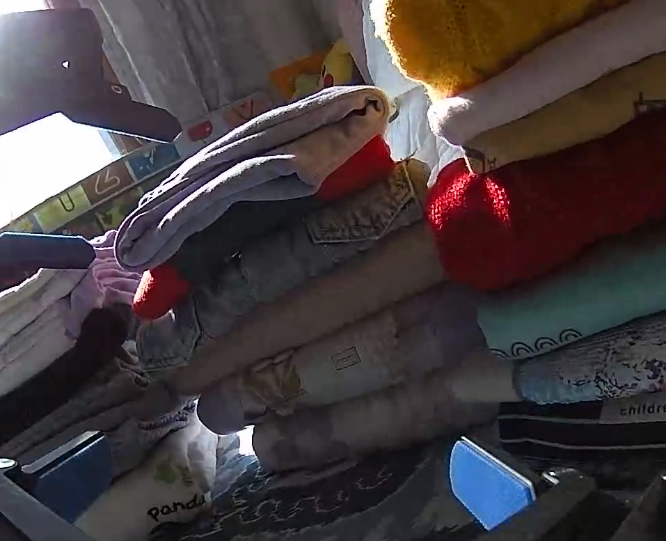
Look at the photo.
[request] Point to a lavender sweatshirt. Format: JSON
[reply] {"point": [246, 170]}
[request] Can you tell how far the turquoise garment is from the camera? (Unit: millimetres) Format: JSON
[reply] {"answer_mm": 175}
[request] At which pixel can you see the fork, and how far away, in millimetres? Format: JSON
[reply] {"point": null, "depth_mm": null}
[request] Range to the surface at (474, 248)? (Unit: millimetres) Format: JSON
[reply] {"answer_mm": 207}
